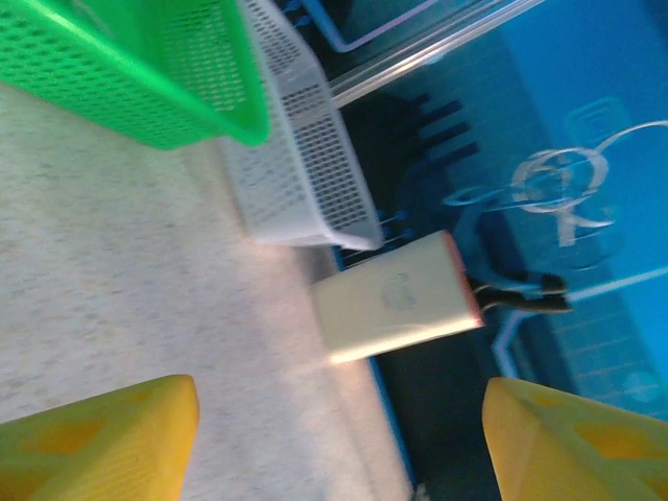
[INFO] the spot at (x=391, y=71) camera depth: 0.753 metres
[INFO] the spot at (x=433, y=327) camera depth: 0.510 metres
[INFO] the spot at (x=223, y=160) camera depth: 0.488 metres
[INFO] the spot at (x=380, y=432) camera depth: 0.624 metres
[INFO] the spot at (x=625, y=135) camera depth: 0.629 metres
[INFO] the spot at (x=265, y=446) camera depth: 0.369 metres
